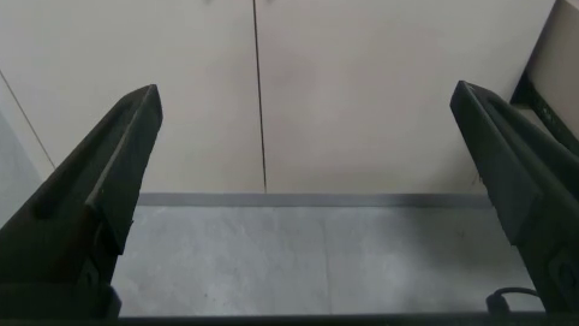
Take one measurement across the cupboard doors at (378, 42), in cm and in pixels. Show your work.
Real size ≈ 40.3 cm
Endpoints: (258, 42), (535, 42)
Size in the image = 535 − 258 = 277 px
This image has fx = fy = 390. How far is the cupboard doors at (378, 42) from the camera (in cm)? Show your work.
Distance = focal length × real size ÷ size in the image = 390 × 40.3 ÷ 277 = 56.7 cm
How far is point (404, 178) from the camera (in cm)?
75.4
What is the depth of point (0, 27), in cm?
54.6
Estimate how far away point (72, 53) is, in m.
0.574
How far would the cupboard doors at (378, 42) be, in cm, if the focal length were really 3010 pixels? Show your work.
Distance = focal length × real size ÷ size in the image = 3010 × 40.3 ÷ 277 = 437.9 cm
